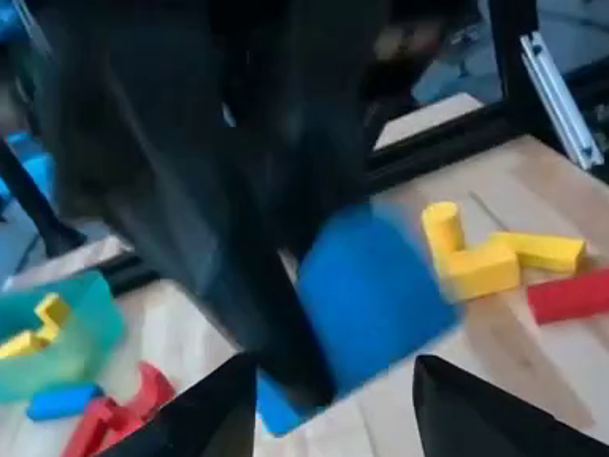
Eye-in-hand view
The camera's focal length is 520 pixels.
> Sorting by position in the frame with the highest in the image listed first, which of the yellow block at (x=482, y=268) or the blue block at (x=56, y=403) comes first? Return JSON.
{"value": "the yellow block"}
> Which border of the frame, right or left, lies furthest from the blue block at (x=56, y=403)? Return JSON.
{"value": "right"}
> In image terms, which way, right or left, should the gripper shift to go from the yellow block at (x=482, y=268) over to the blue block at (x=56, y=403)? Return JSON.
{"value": "left"}
